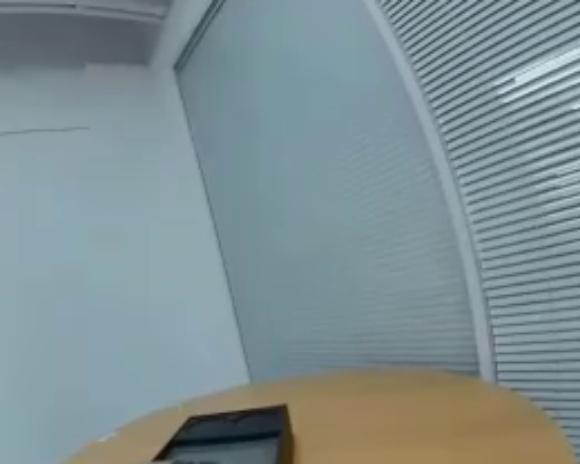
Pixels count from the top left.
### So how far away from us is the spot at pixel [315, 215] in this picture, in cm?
122.1

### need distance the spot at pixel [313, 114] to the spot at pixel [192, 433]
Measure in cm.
104.8

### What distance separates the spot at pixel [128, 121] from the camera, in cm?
185.3

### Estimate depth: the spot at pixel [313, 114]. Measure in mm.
1188

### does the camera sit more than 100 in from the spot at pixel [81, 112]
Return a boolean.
False

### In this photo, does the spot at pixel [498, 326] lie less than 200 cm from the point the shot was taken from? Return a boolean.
True

